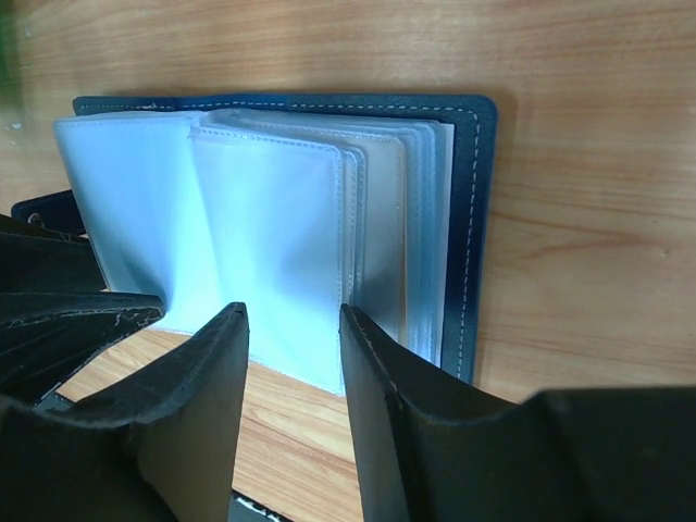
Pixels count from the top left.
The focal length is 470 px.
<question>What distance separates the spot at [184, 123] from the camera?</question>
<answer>Approximately 14.5 cm.</answer>
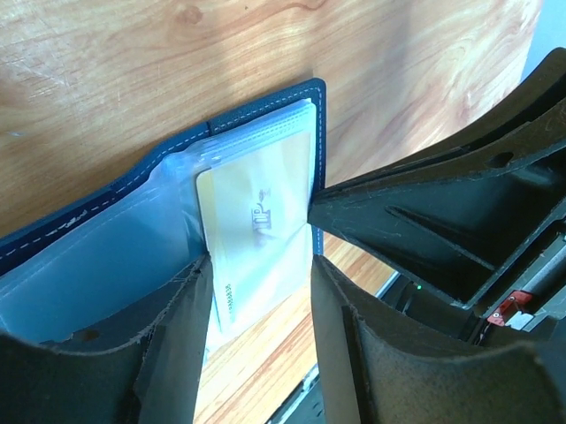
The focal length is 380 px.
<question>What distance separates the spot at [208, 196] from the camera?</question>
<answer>Approximately 13.5 cm.</answer>
